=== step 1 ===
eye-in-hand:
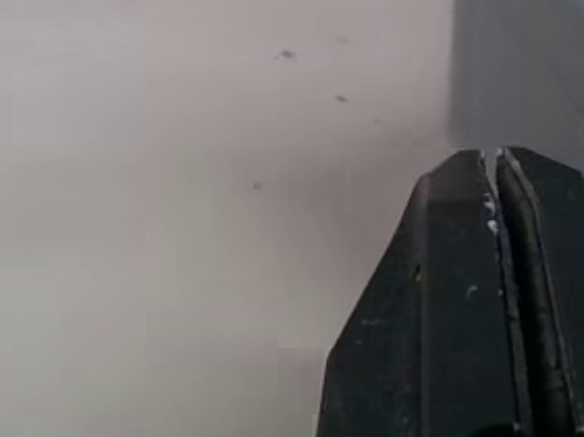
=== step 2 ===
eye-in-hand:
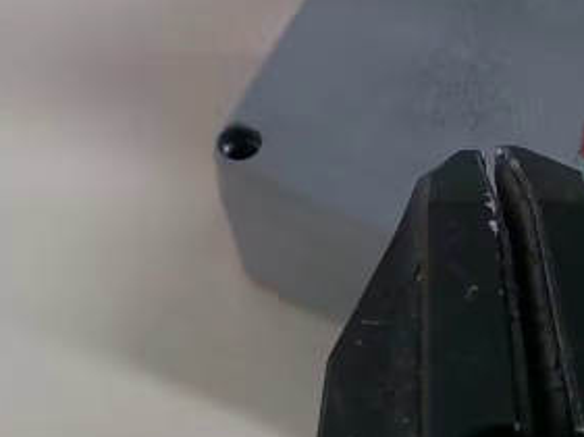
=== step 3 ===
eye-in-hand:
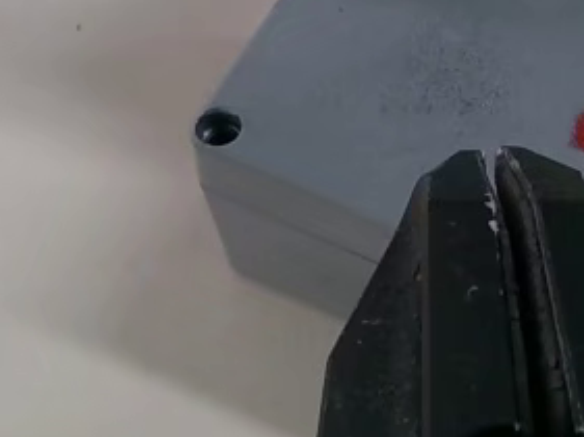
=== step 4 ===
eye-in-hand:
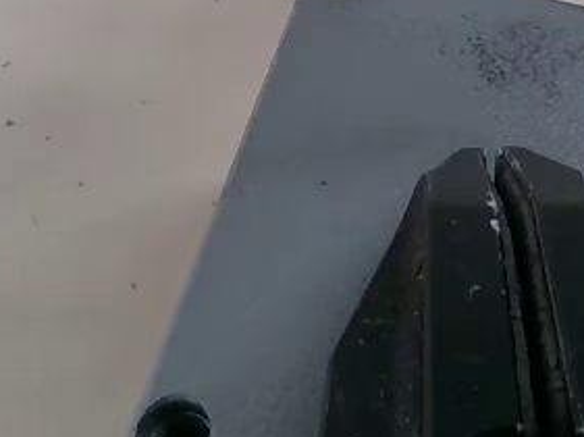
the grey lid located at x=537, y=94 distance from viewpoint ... 4 in.
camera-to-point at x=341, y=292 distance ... 4 in.
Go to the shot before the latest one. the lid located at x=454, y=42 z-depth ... 6 in.
